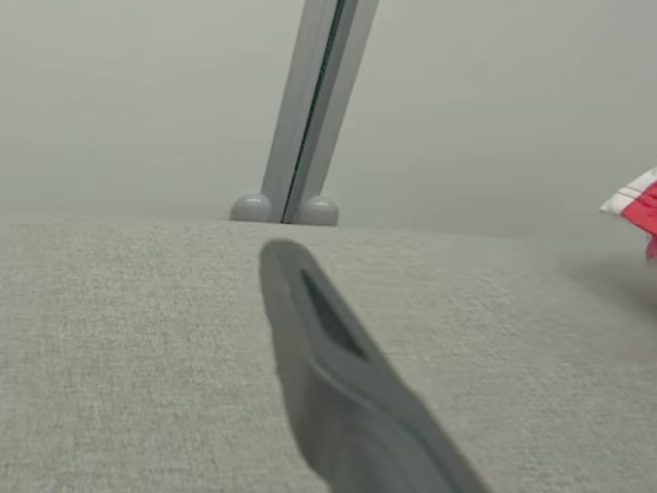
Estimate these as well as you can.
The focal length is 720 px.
How much is the distance from the spot at pixel (188, 482) to the spot at pixel (157, 387)? The real-world distance between the spot at pixel (188, 482) and the spot at pixel (157, 387) is approximately 4.2 cm.
Guess how far the spot at pixel (54, 442) is from the lens. The camera sees the spot at pixel (54, 442) at a depth of 21.6 cm.
Depth reading at the spot at pixel (605, 451)? The depth of the spot at pixel (605, 451) is 28.5 cm.
How much farther into the scene does the spot at pixel (323, 172) lie than the spot at pixel (157, 387)? The spot at pixel (323, 172) is farther from the camera than the spot at pixel (157, 387) by 47.1 cm.
If I drew a straight line from the spot at pixel (54, 442) to the spot at pixel (323, 172), how long would it be? The segment joining the spot at pixel (54, 442) and the spot at pixel (323, 172) has a length of 52.9 cm.
how far between the spot at pixel (368, 480) and the spot at pixel (605, 451) As the crow flies, the spot at pixel (368, 480) to the spot at pixel (605, 451) is 23.4 cm.
Give me the range from the camera to the spot at pixel (368, 480). As far as I can tell, the spot at pixel (368, 480) is 7.5 cm from the camera.
